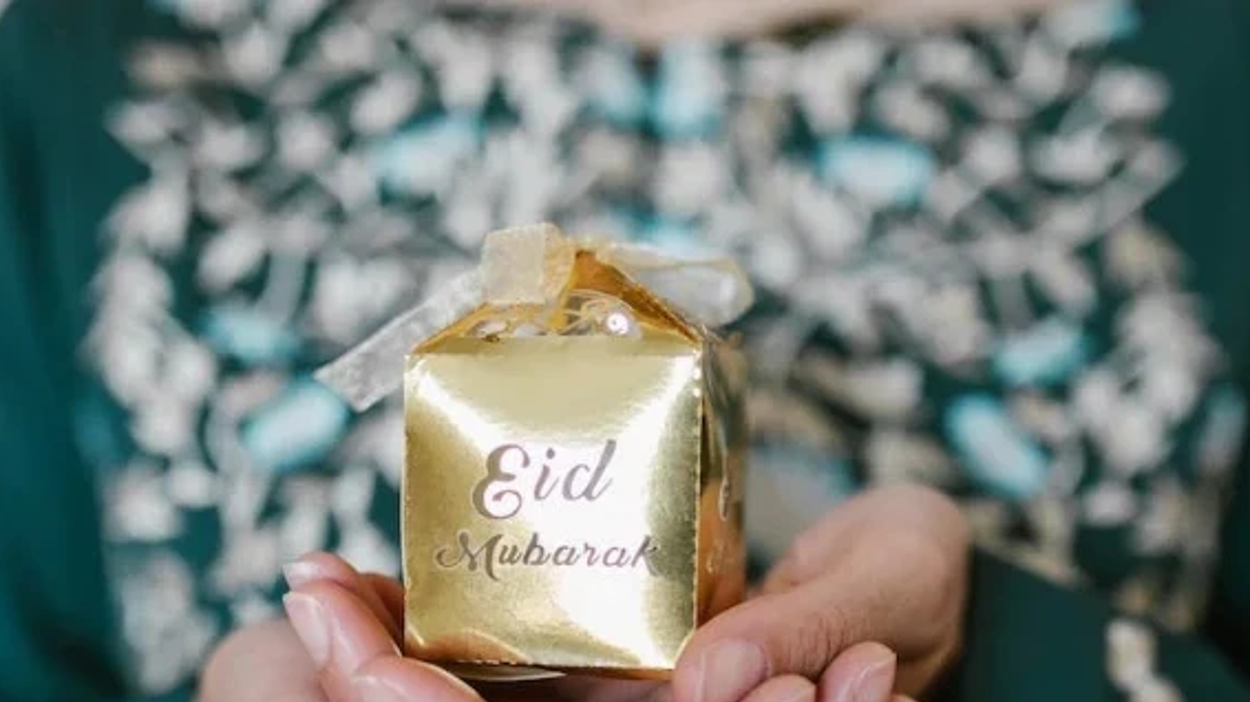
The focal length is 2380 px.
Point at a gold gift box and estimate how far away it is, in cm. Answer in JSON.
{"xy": [570, 484], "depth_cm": 39.4}
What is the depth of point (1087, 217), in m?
0.559
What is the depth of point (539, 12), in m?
0.571
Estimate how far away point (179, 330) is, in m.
0.536
